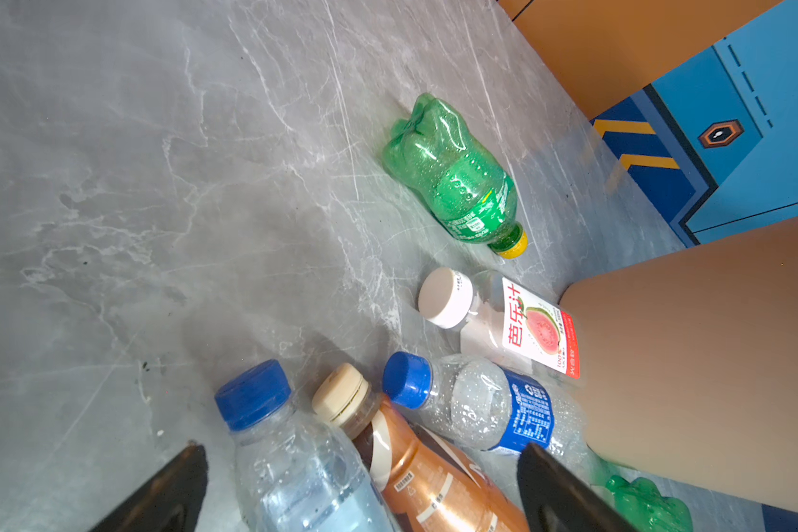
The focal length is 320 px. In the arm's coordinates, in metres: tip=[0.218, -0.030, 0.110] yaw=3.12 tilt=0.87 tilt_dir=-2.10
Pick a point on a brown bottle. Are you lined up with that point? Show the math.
Brown bottle: pixel (462, 525)
Where the gripper would land if lowered vertically: (293, 434)
Offset right in the image ≈ 0.089 m
Offset up in the image ≈ -0.046 m
Image right, in the arm's axes = (cos(yaw), sin(yaw)) = (cos(3.12), sin(3.12)) = (-1.000, 0.022)
Image up, in the arm's axes = (-sin(yaw), cos(yaw)) = (-0.022, -1.000)
Move = offset right · image right + offset up · image up = 0.089 · (-1.000, 0.022) + (-0.046) · (-0.022, -1.000) = (-0.088, 0.048) m
New position = tip + move = (0.218, -0.030) + (-0.088, 0.048) = (0.130, 0.018) m
Length of the move = √((-0.088)² + 0.048²) = 0.100 m
Lined up (within 0.02 m)? 0.100 ≥ 0.02, so no
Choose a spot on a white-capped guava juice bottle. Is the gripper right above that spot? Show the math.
White-capped guava juice bottle: pixel (516, 330)
Where the gripper would land if lowered vertically: (293, 434)
Offset right in the image ≈ 0.164 m
Offset up in the image ≈ 0.054 m
Image right, in the arm's axes = (cos(yaw), sin(yaw)) = (cos(3.12), sin(3.12)) = (-1.000, 0.022)
Image up, in the arm's axes = (-sin(yaw), cos(yaw)) = (-0.022, -1.000)
Move = offset right · image right + offset up · image up = 0.164 · (-1.000, 0.022) + 0.054 · (-0.022, -1.000) = (-0.165, -0.050) m
New position = tip + move = (0.218, -0.030) + (-0.165, -0.050) = (0.053, -0.080) m
Length of the move = √((-0.165)² + (-0.050)²) = 0.172 m
Lined up (within 0.02 m)? 0.172 ≥ 0.02, so no
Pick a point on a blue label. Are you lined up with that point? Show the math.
Blue label: pixel (532, 421)
Where the gripper would land if lowered vertically: (293, 434)
Offset right in the image ≈ 0.156 m
Offset up in the image ≈ -0.004 m
Image right, in the arm's axes = (cos(yaw), sin(yaw)) = (cos(3.12), sin(3.12)) = (-1.000, 0.022)
Image up, in the arm's axes = (-sin(yaw), cos(yaw)) = (-0.022, -1.000)
Move = offset right · image right + offset up · image up = 0.156 · (-1.000, 0.022) + (-0.004) · (-0.022, -1.000) = (-0.156, 0.007) m
New position = tip + move = (0.218, -0.030) + (-0.156, 0.007) = (0.062, -0.023) m
Length of the move = √((-0.156)² + 0.007²) = 0.156 m
Lined up (within 0.02 m)? 0.156 ≥ 0.02, so no
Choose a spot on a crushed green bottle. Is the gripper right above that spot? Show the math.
Crushed green bottle: pixel (433, 155)
Where the gripper would land if lowered vertically: (293, 434)
Offset right in the image ≈ 0.089 m
Offset up in the image ≈ 0.162 m
Image right, in the arm's axes = (cos(yaw), sin(yaw)) = (cos(3.12), sin(3.12)) = (-1.000, 0.022)
Image up, in the arm's axes = (-sin(yaw), cos(yaw)) = (-0.022, -1.000)
Move = offset right · image right + offset up · image up = 0.089 · (-1.000, 0.022) + 0.162 · (-0.022, -1.000) = (-0.093, -0.160) m
New position = tip + move = (0.218, -0.030) + (-0.093, -0.160) = (0.125, -0.190) m
Length of the move = √((-0.093)² + (-0.160)²) = 0.185 m
Lined up (within 0.02 m)? 0.185 ≥ 0.02, so no
